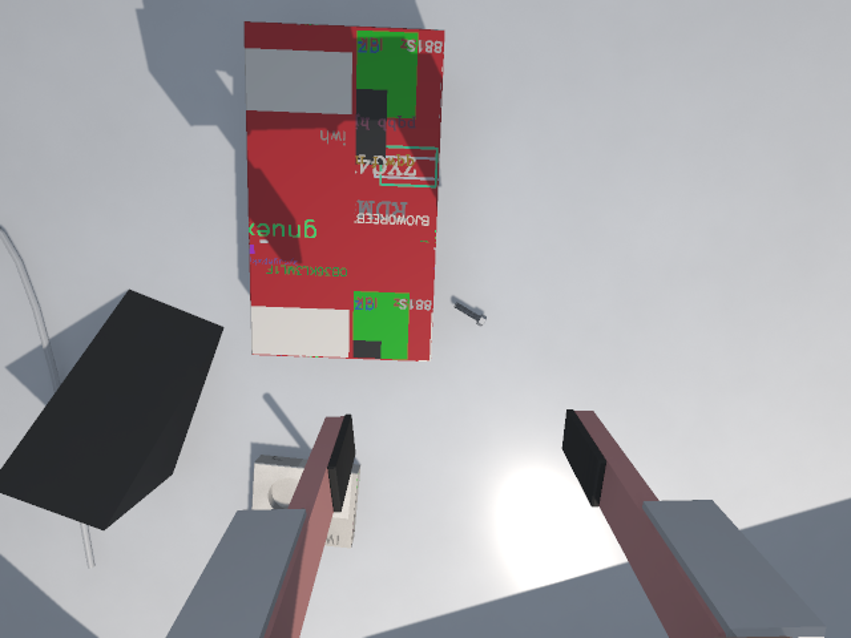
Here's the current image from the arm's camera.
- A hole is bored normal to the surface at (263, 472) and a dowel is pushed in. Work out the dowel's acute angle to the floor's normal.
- 0°
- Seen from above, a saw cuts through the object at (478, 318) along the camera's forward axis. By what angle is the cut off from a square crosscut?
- 31°
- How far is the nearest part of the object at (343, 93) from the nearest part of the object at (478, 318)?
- 13mm
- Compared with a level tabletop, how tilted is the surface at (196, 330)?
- 27°
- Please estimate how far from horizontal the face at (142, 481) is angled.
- 90°
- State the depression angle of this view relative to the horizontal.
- 82°
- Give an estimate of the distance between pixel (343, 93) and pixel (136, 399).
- 201mm
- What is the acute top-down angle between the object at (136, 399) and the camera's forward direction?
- 22°
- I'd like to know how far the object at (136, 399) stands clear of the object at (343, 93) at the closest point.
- 35mm
